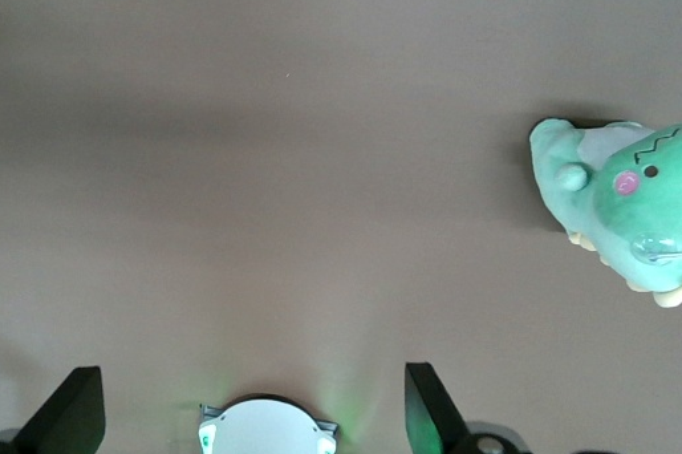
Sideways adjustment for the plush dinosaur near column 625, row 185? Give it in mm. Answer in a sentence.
The horizontal offset in the image from the tool tip to the plush dinosaur near column 625, row 185 is 253 millimetres to the right.
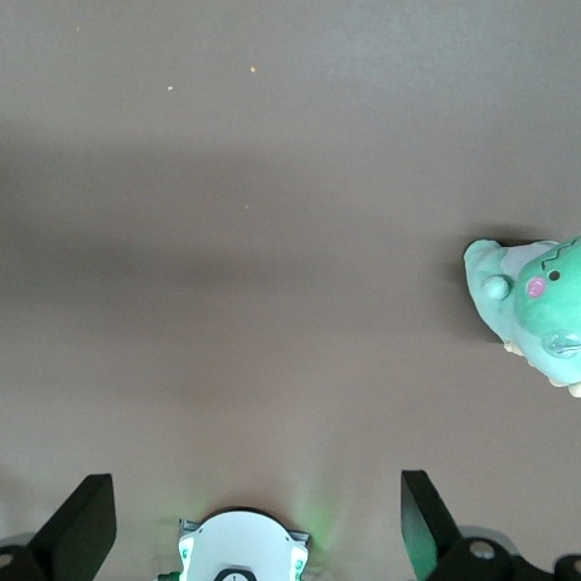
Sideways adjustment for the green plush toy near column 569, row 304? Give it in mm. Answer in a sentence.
The horizontal offset in the image from the tool tip to the green plush toy near column 569, row 304 is 228 millimetres to the right.
